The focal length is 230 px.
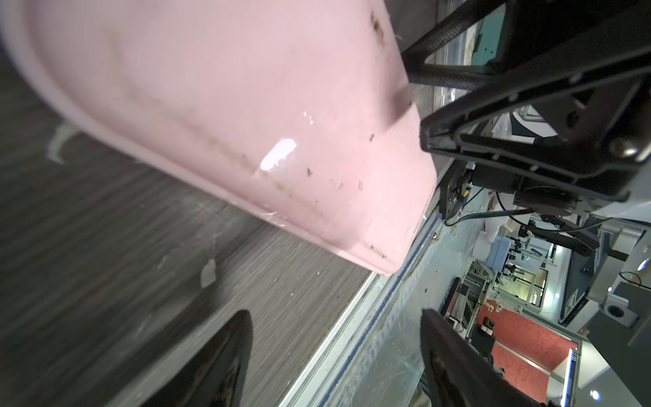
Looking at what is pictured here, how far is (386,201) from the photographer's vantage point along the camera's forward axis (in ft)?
0.444

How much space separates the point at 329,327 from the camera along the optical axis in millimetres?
177

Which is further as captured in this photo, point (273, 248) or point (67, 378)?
point (273, 248)

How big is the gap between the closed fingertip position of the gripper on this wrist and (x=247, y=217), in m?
0.055

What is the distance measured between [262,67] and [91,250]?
0.068 metres

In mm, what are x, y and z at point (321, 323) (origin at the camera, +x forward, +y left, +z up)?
(167, 8, -88)

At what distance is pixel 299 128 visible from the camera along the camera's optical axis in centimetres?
7.6

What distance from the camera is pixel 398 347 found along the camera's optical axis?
345mm

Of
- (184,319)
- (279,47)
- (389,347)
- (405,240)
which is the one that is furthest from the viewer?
(389,347)

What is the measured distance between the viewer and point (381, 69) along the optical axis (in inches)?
3.87

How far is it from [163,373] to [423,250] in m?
0.292

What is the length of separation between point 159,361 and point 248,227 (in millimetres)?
56

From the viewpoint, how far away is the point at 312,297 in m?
0.150

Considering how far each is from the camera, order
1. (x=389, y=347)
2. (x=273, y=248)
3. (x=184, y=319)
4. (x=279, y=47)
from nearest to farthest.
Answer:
(x=279, y=47) < (x=184, y=319) < (x=273, y=248) < (x=389, y=347)

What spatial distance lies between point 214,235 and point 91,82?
0.186ft

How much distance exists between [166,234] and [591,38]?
0.143 meters

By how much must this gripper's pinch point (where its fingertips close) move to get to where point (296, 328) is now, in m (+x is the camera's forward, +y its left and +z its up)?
(0.051, 0.022, -0.029)

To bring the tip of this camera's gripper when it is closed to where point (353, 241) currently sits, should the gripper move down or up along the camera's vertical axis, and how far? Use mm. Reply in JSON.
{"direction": "up", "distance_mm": 27}

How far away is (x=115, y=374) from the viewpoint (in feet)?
0.251

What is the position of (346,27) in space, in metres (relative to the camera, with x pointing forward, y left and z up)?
(0.078, -0.005, 0.053)

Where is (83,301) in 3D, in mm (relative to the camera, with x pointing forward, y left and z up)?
(66, 73, -29)

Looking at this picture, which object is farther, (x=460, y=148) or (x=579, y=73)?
(x=460, y=148)

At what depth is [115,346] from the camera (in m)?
0.075

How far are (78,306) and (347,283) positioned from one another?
146 mm

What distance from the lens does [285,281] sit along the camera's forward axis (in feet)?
0.415

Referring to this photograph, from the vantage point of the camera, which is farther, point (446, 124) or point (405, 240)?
point (405, 240)

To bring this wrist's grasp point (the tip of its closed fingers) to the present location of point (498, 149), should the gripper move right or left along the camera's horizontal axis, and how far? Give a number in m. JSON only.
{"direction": "right", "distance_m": 0.070}
